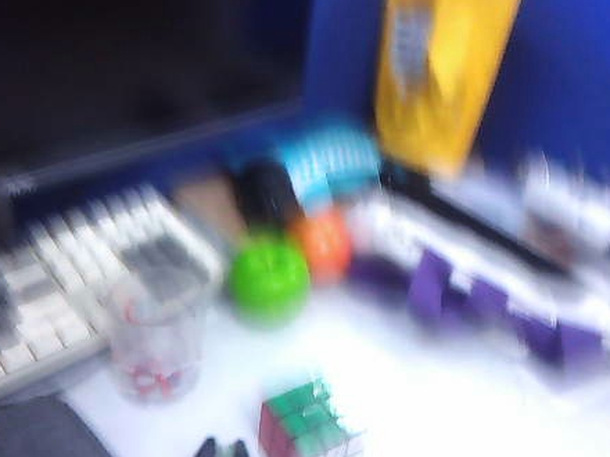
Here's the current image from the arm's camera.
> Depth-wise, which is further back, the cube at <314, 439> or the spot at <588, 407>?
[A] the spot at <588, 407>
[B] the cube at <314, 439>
A
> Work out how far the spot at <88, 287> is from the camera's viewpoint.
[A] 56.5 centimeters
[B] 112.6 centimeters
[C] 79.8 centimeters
A
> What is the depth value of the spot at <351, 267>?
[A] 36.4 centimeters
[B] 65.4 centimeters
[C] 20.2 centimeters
B
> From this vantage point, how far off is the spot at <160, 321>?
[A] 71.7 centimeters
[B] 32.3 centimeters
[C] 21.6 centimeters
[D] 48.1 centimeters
D
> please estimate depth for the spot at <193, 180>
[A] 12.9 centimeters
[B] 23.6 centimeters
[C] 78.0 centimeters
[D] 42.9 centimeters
C
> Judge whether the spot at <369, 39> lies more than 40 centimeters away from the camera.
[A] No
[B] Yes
B
